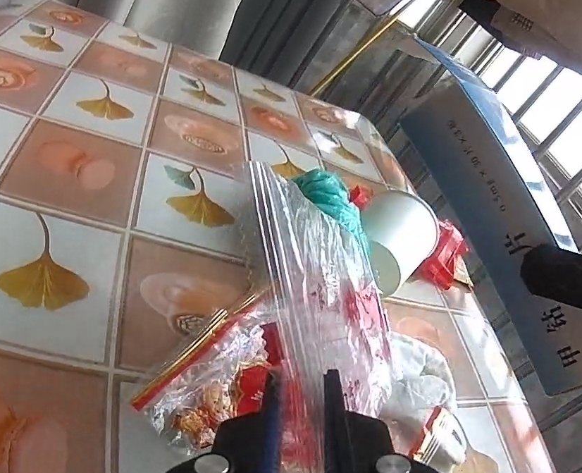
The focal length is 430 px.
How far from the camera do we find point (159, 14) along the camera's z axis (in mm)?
768

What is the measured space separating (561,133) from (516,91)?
28.4cm

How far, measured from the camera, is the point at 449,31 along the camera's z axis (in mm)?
1452

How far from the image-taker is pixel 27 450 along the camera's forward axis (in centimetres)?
13.8

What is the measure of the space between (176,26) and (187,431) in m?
0.835

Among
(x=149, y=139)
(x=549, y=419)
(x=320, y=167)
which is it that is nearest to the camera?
(x=149, y=139)

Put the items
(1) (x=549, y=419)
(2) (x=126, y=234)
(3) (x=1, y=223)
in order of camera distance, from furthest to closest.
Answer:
1. (1) (x=549, y=419)
2. (2) (x=126, y=234)
3. (3) (x=1, y=223)

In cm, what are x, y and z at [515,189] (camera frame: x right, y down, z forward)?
(8.0, -1.8, 14.0)

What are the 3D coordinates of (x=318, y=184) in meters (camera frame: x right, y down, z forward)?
(0.019, -0.036, 0.299)

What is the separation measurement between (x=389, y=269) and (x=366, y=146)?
32.5cm

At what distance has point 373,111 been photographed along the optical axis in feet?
5.723

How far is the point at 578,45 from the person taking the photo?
25.12 inches

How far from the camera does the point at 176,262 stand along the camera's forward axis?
26.2cm

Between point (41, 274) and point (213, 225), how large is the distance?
13.3cm

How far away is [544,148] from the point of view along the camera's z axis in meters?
0.989

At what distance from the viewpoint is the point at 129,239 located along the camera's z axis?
25.5 cm

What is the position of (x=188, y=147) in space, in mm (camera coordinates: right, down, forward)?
(-88, -77, 362)

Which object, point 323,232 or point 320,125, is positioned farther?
point 320,125

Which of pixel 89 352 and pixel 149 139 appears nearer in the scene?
pixel 89 352

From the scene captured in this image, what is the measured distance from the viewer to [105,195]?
27.0cm

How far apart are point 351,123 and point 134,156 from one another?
0.395 m

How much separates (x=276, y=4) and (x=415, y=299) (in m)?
0.767

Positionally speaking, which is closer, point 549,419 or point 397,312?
point 397,312
